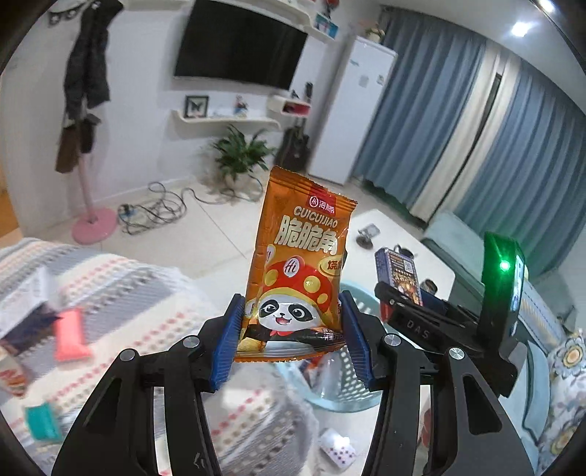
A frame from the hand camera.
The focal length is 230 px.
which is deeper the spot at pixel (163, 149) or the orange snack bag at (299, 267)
the spot at pixel (163, 149)
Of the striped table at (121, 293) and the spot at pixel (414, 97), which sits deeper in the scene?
the spot at pixel (414, 97)
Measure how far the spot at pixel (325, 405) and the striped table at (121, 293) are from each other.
0.30 m
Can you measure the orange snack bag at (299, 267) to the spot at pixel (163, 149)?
1.71 m
